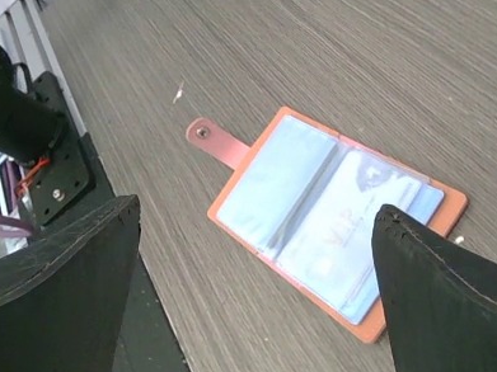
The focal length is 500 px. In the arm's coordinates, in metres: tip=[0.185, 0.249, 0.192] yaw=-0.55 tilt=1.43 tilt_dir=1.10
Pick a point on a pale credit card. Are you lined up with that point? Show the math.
Pale credit card: at (346, 227)
Where the gripper would land if lowered vertically: (401, 324)
Gap right in the picture ≈ -0.024 m
Gap up in the picture ≈ 0.059 m
Picture right, in the arm's axes = (cos(yaw), sin(yaw)) = (cos(-0.55), sin(-0.55)) = (0.853, -0.523)
Picture up, in the arm's axes = (-sin(yaw), cos(yaw)) = (0.523, 0.853)
Move = gap right * picture right + gap up * picture up = -0.024 * (0.853, -0.523) + 0.059 * (0.523, 0.853) = (0.010, 0.063) m
New position = tip + move = (0.185, 0.249) + (0.010, 0.063) = (0.195, 0.312) m
Length of the move = sqrt(0.010^2 + 0.063^2) = 0.064 m
Lined up (within 0.02 m)? 0.064 >= 0.02, so no
